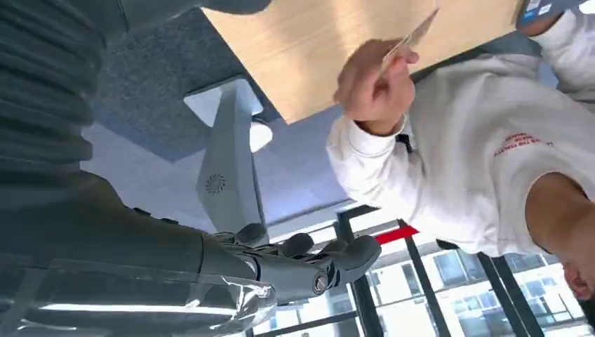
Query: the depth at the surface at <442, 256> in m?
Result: 2.95 metres.
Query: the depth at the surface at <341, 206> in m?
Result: 3.42 metres.
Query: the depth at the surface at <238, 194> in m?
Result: 1.22 metres.
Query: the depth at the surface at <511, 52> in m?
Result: 0.69 metres.
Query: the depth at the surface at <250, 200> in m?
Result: 1.31 metres.
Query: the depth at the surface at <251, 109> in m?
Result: 1.61 metres.
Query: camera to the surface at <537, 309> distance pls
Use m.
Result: Around 2.61 metres.
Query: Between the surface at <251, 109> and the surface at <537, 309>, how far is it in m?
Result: 2.96 metres
